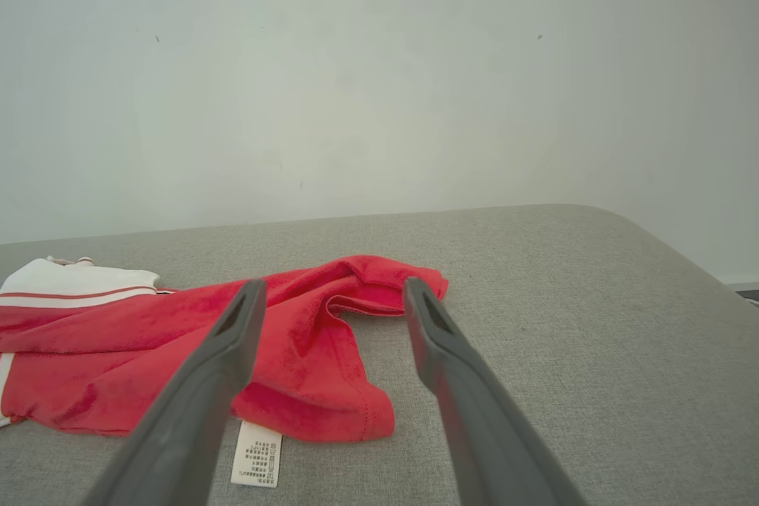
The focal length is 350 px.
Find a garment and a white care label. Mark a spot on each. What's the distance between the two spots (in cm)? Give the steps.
Garment: pixel (88, 338), depth ≈ 24.7 cm
White care label: pixel (257, 459), depth ≈ 19.3 cm
Difference across the image ≈ 14.8 cm
Depth difference = 24.7 − 19.3 = 5.4 cm
Distance = √(difference across the image² + depth difference²) = √(14.8² + 5.4²) = 15.8 cm
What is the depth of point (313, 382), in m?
0.200
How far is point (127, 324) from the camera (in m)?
0.250
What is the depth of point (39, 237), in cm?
67.1
